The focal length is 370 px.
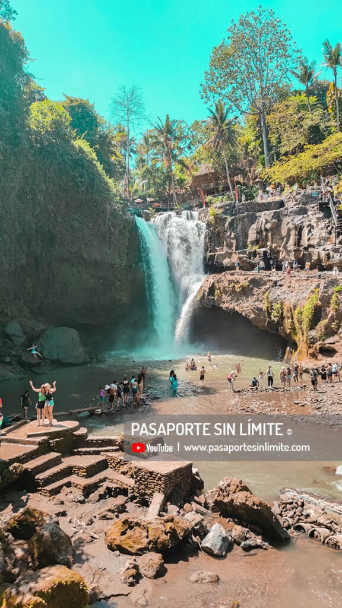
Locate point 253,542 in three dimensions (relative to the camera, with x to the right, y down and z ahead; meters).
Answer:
(1.66, 4.82, 7.41)

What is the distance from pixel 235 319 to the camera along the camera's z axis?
32656 mm

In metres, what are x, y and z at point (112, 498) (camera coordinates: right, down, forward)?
(-1.48, 4.91, 9.27)

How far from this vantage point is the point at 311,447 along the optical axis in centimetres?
1249

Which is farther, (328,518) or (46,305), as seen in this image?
(46,305)

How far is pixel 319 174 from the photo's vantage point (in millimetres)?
38219

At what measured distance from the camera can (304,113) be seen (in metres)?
42.0

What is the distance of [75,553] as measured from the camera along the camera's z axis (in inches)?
271

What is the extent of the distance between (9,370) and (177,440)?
1589 cm

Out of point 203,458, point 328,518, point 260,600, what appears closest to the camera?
point 260,600

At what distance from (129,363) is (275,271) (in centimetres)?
1393

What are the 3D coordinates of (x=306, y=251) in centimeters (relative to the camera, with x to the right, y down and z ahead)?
(1081, -421, 2939)

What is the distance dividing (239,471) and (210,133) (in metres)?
48.9

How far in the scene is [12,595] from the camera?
471cm

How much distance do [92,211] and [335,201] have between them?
19894 mm

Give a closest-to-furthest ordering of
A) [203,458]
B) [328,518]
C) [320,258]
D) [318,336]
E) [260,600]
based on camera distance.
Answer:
[260,600] < [328,518] < [203,458] < [318,336] < [320,258]

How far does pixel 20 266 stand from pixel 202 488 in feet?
74.7

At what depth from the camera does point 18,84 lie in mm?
26531

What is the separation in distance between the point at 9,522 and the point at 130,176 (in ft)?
236

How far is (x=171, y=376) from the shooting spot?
19766mm

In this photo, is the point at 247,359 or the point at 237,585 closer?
the point at 237,585

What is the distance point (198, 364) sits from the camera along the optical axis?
26.5m
